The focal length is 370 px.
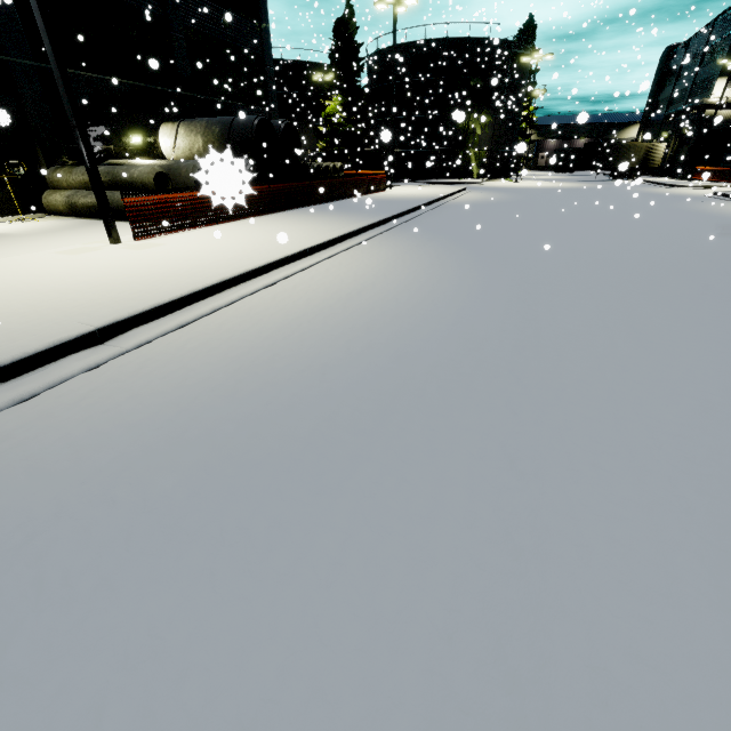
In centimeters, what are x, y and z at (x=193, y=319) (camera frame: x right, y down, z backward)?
(-241, -65, -513)

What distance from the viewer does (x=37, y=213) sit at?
14.7 metres

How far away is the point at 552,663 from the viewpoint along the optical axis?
1645 mm

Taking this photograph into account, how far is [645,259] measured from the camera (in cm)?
837

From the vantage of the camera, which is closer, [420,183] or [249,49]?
[249,49]

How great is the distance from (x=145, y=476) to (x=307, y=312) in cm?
336

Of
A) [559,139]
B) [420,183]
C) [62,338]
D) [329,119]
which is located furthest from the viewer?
[559,139]

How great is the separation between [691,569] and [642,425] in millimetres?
1386

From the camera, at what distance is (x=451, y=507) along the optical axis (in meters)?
2.38

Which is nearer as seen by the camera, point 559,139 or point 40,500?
point 40,500

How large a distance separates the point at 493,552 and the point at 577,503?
739mm

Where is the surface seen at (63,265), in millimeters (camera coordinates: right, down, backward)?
(-5760, -1906, -6969)

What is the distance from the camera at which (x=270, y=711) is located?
4.90 ft

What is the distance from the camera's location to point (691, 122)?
40281 millimetres

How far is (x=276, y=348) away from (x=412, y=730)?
3.61 m

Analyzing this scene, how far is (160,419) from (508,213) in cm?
1679

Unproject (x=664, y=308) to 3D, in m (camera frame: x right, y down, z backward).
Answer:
(4.56, -0.86, -5.57)

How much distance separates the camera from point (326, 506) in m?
2.39

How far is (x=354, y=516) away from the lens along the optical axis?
2.31m

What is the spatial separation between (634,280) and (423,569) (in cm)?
737

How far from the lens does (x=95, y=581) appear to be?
6.47ft

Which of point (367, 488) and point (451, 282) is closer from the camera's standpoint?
point (367, 488)

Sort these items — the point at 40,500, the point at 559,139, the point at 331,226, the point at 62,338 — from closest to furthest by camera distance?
1. the point at 40,500
2. the point at 62,338
3. the point at 331,226
4. the point at 559,139
